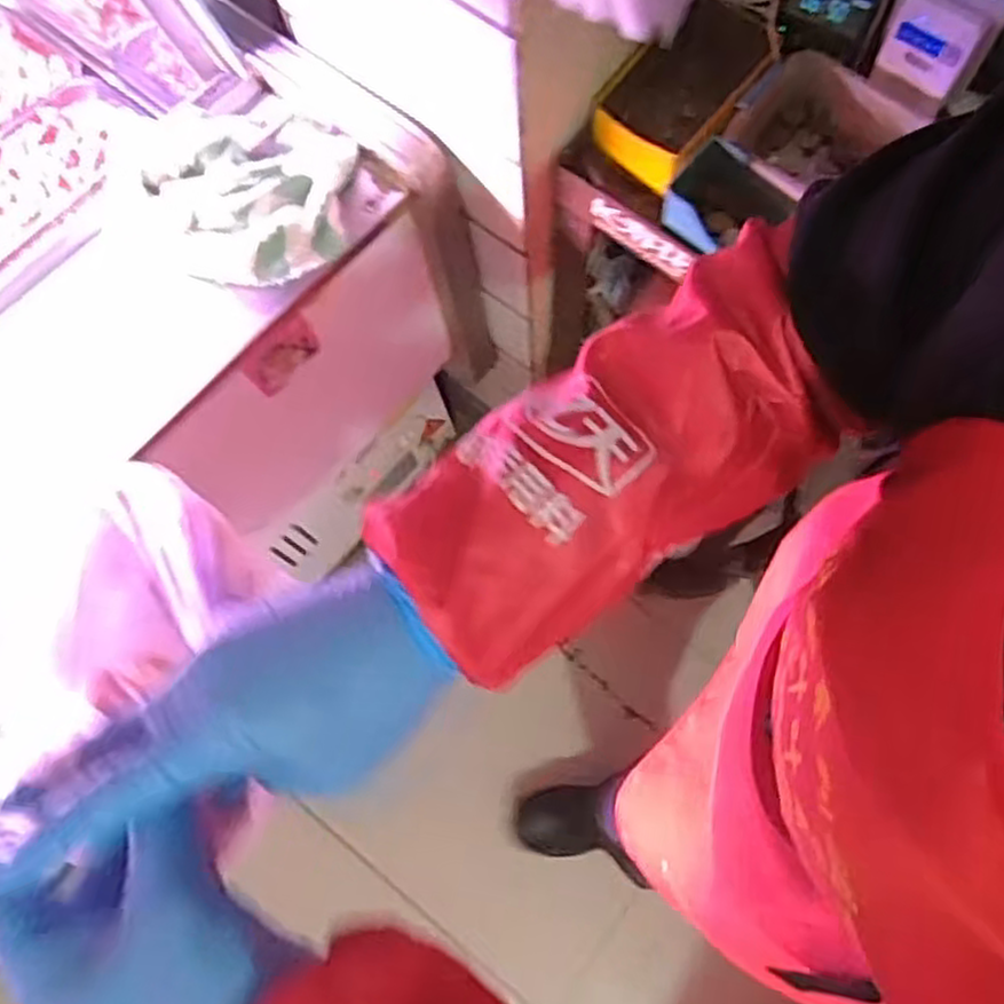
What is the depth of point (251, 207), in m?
0.737
